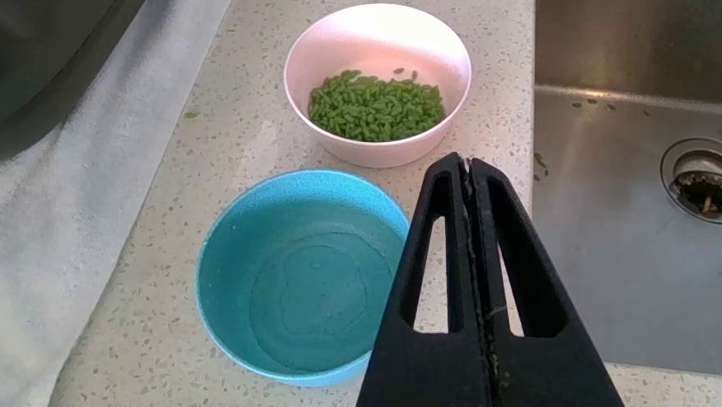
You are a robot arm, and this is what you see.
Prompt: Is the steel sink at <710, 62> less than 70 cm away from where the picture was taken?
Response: Yes.

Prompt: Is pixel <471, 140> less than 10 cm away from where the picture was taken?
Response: No.

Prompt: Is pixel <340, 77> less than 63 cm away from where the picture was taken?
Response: Yes.

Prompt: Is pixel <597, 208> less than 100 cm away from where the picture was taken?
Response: Yes.

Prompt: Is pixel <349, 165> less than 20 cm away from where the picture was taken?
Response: No.

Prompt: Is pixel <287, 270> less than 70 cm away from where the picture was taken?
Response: Yes.

